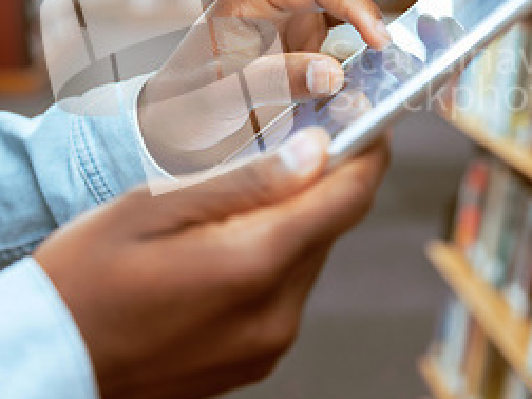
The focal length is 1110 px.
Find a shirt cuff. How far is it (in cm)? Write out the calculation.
Position in the image: (115, 140)
Opposite edges: (106, 87), (123, 193)
Size in the image = √((123 − 106)² + (193 − 87)²) = 107 px
Actual size ≈ 6.9 cm
Distance from the camera = focal length × actual size ÷ size in the image = 1110 × 6.9 ÷ 107 = 71.6 cm
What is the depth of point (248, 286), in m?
0.488
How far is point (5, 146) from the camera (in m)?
0.764
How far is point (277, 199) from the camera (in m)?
0.502
